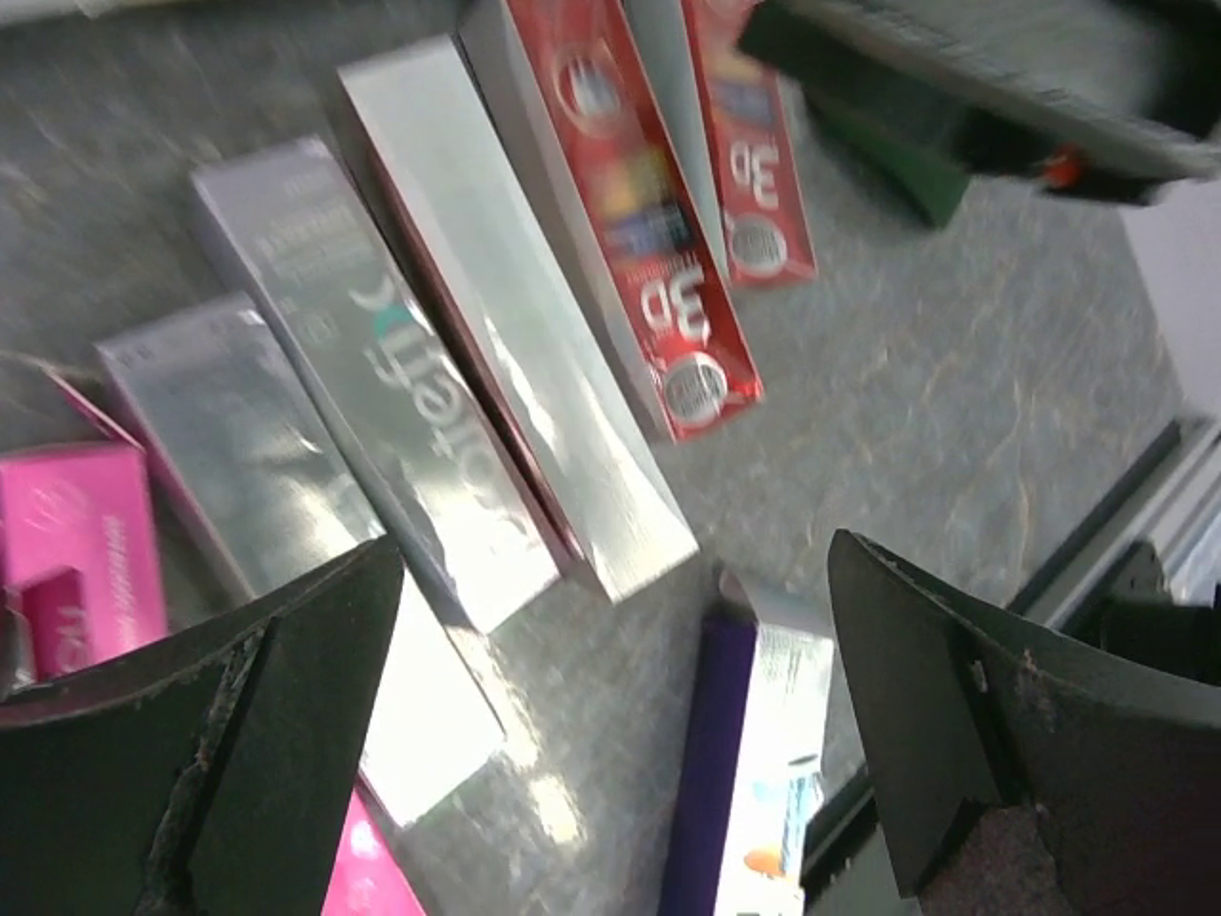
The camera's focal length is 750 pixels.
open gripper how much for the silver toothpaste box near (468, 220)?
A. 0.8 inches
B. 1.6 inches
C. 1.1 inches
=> B
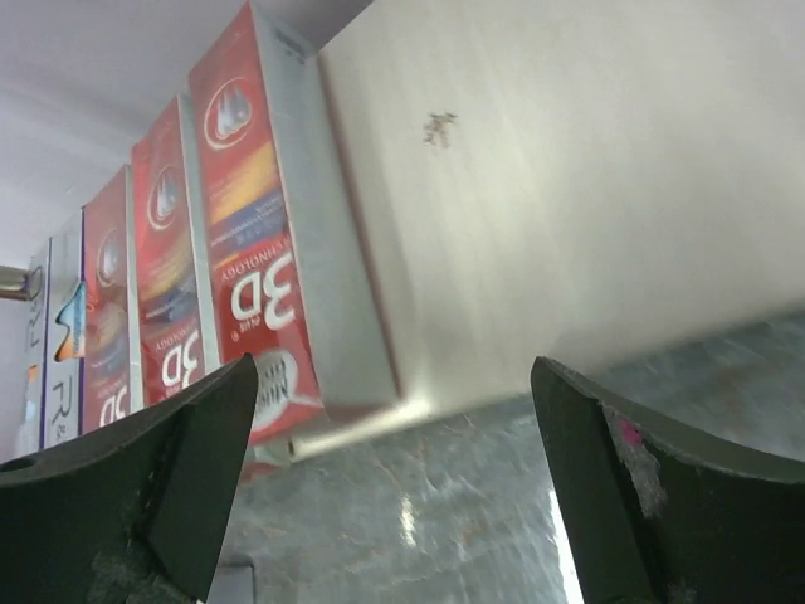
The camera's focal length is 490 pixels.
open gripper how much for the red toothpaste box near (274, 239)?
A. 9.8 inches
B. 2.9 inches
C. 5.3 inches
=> B
